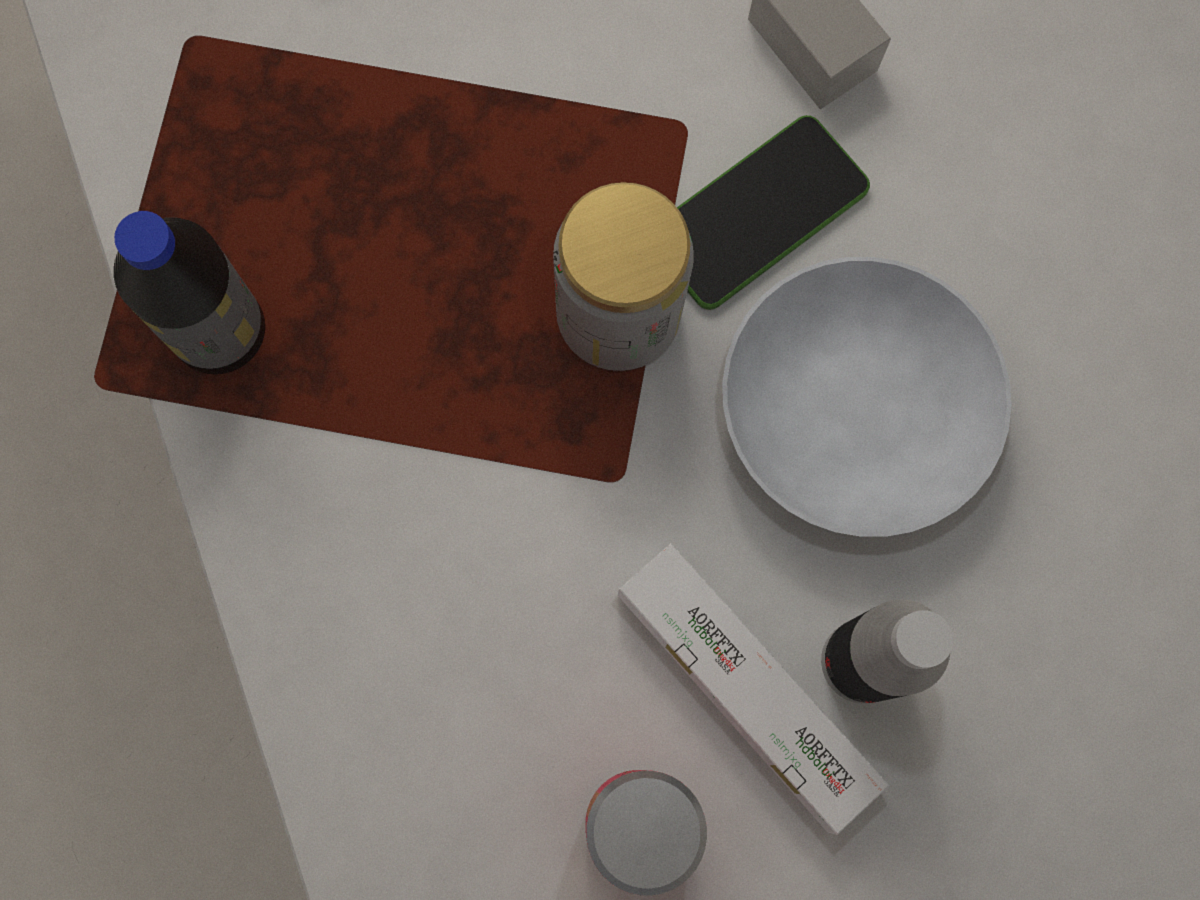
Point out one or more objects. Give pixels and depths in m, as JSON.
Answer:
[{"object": "box", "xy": [752, 690], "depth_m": 0.880}, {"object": "jar", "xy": [621, 275], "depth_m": 0.834}]

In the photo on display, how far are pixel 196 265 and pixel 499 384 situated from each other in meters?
0.219

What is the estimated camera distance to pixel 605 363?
940 mm

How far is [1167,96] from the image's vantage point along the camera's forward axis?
1.009m

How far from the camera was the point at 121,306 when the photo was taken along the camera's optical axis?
964 mm

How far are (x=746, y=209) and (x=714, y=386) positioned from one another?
12.5 cm

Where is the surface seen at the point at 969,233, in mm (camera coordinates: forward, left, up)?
(985, -254, 149)

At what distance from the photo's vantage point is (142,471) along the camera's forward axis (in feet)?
5.594

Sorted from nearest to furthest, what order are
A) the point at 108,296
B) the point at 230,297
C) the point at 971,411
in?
the point at 230,297
the point at 971,411
the point at 108,296

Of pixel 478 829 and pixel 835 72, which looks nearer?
pixel 478 829

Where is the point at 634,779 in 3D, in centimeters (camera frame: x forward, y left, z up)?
(78.4, -1.9, -18.0)

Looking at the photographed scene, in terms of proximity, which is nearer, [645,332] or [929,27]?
[645,332]

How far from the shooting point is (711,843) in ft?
2.938

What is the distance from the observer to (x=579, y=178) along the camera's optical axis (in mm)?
988

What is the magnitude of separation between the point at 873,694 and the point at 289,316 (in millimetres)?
454

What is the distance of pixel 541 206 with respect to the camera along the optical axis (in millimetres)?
983

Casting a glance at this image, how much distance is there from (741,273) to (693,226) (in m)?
0.046

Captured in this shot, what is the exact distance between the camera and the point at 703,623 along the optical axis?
888 millimetres
